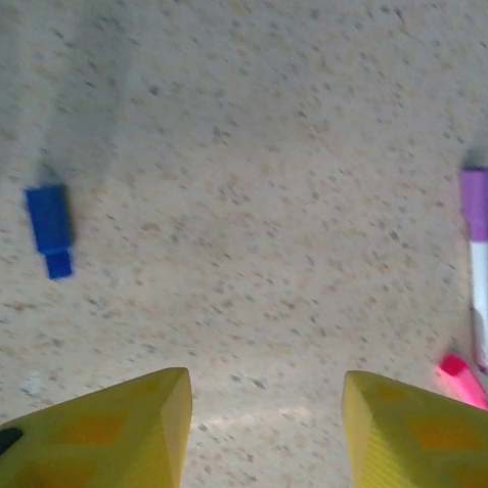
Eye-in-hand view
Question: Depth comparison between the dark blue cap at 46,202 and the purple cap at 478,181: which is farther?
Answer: the purple cap

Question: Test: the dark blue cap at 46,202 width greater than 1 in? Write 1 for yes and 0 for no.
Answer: 0

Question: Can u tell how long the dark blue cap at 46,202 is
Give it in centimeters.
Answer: 3.3 cm

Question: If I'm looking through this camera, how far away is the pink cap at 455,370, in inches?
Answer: 8.0 in

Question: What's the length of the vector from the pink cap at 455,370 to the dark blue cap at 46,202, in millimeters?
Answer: 202 mm

